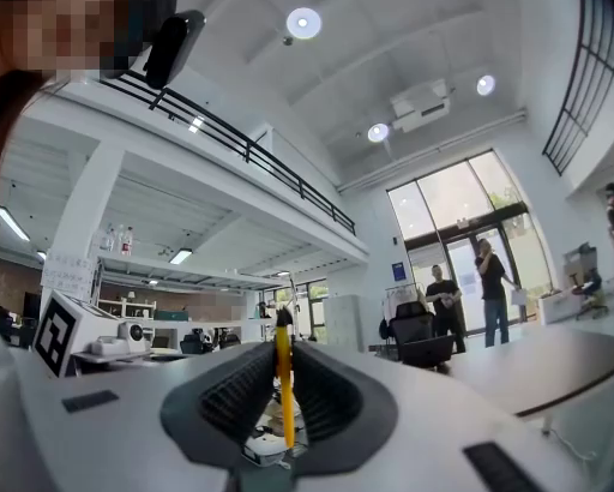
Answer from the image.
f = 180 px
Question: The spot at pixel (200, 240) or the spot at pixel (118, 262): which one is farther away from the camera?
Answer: The spot at pixel (200, 240)

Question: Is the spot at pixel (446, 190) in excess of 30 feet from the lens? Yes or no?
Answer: No

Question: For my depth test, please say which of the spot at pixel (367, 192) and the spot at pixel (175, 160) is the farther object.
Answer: The spot at pixel (367, 192)

